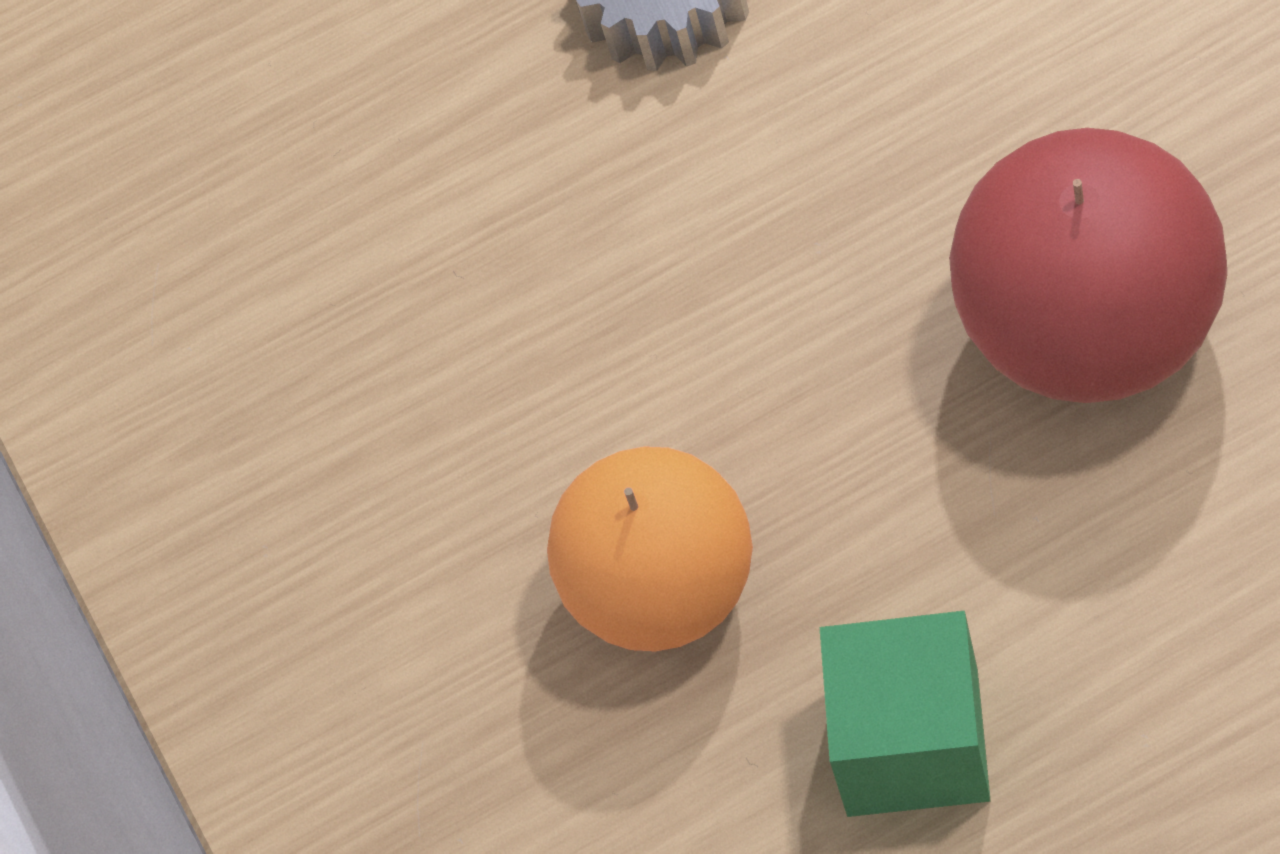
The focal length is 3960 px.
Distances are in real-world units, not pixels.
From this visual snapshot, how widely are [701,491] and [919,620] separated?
0.074 meters

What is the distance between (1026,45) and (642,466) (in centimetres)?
20.9

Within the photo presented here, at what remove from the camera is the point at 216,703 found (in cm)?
119.0

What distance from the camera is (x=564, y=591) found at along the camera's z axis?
1148 mm

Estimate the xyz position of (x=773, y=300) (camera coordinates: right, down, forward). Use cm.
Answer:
(4.1, -3.9, 122.3)

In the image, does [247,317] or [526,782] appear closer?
[526,782]

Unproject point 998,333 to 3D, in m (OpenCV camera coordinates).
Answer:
(0.104, -0.027, 1.147)

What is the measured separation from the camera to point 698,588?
113.5 cm

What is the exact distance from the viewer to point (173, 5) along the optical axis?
1.312 m

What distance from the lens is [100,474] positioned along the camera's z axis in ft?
4.048

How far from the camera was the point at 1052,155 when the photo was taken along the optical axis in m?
1.147

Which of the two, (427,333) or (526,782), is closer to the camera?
(526,782)

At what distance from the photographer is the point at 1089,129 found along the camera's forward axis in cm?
116.0

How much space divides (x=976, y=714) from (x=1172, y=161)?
17.4 centimetres

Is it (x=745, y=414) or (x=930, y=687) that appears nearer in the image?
(x=930, y=687)

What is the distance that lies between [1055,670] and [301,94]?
12.70 inches

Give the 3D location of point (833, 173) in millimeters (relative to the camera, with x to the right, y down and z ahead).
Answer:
(61, -79, 1241)

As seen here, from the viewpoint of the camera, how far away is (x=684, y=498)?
1137 millimetres

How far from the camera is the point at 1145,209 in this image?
1.134 meters

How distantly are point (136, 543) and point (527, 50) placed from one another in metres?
0.207

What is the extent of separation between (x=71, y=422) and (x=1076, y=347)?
0.323 m
